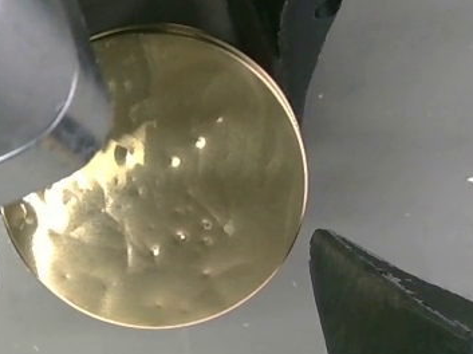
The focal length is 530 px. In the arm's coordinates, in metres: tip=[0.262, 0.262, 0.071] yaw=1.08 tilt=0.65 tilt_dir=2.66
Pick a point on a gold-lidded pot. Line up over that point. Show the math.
Gold-lidded pot: at (178, 220)
Where the gripper would land: (151, 246)
Error right in the image ≈ 0.008 m
Error up in the image ≈ 0.010 m
Image right, in the arm's axes = (cos(yaw), sin(yaw)) = (cos(1.08), sin(1.08)) = (0.471, 0.882)
Image up, in the arm's axes = (-sin(yaw), cos(yaw)) = (-0.882, 0.471)
Move = error right * image right + error up * image up = 0.008 * (0.471, 0.882) + 0.010 * (-0.882, 0.471) = (-0.005, 0.012) m
New position = tip + move = (0.262, 0.262) + (-0.005, 0.012) = (0.257, 0.274) m
Length of the move = sqrt((-0.005)^2 + 0.012^2) = 0.013 m
Already lined up (within 0.02 m)? 0.013 < 0.02, so yes
